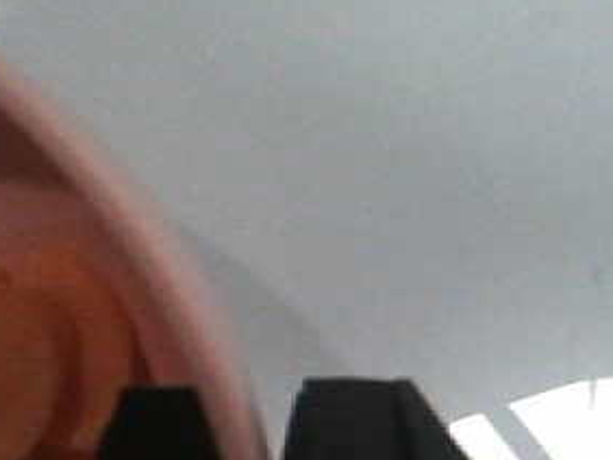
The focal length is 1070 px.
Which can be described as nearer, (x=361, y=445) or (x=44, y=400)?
(x=361, y=445)

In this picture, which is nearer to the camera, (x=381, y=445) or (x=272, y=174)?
(x=381, y=445)

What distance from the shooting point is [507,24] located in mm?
160

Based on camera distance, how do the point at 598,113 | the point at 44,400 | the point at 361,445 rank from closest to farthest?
the point at 361,445 → the point at 44,400 → the point at 598,113

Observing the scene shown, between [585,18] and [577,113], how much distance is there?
14mm

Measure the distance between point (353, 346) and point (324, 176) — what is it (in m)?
0.027

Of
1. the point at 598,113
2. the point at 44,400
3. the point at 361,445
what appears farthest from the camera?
the point at 598,113

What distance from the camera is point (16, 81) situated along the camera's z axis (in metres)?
0.158

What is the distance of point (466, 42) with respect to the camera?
0.526 feet

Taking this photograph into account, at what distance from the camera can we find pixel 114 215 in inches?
6.23

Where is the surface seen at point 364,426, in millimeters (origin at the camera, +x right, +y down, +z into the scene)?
(6, 19, 106)

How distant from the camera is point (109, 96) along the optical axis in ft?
0.530

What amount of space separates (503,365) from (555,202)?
0.086 feet

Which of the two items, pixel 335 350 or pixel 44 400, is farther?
pixel 335 350

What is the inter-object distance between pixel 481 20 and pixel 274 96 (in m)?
0.033

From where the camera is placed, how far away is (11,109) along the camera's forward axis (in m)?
0.148

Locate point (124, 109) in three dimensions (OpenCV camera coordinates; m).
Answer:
(-0.028, -0.018, 0.162)

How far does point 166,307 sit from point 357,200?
0.033 m

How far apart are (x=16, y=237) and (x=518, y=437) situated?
8.2 centimetres

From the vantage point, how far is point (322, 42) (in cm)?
16.1

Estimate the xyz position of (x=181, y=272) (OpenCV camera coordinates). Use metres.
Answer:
(-0.018, 0.006, 0.157)

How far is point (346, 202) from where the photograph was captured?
6.45 inches

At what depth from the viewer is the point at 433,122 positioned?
0.162 metres
